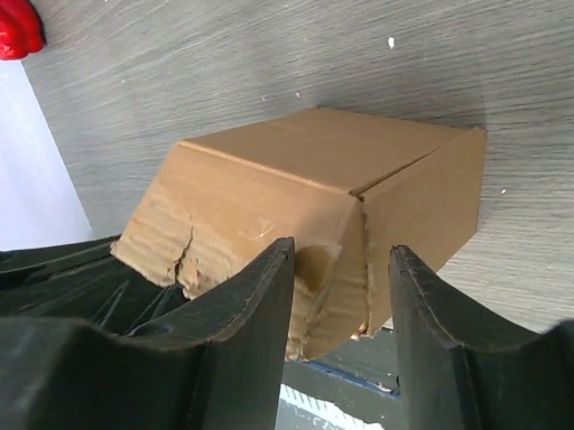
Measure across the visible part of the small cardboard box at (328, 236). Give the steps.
Actual size ≈ 15.1 cm
Endpoints: (135, 210), (453, 253)
Apparent size = √((453 - 135)² + (253 - 210)²) = 321 px
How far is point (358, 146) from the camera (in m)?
0.197
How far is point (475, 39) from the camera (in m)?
0.203
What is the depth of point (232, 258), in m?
0.164
